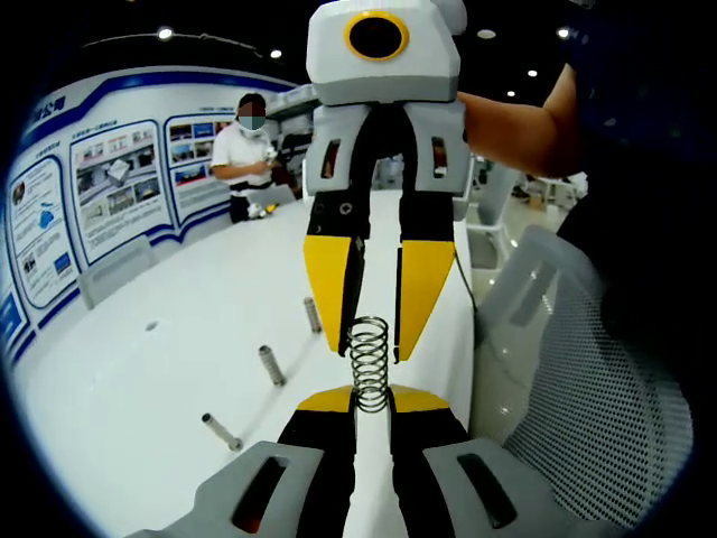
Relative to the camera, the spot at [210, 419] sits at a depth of 14.6cm.
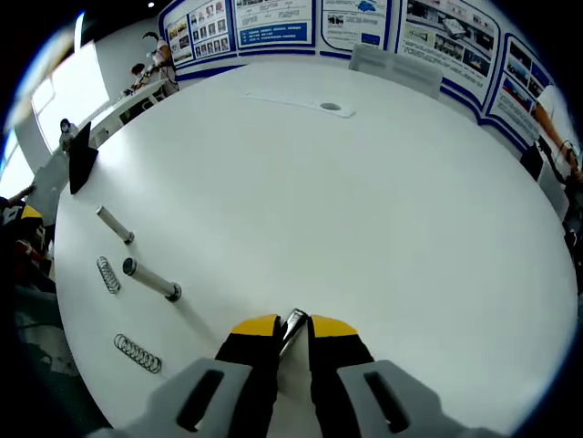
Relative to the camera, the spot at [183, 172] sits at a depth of 21.6cm.
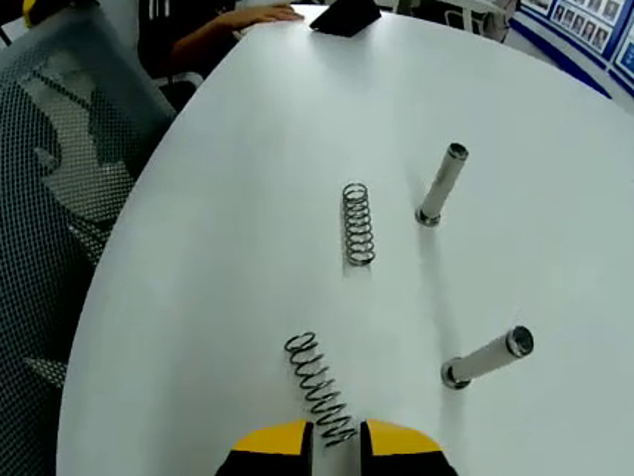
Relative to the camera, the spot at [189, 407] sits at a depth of 12.2cm.
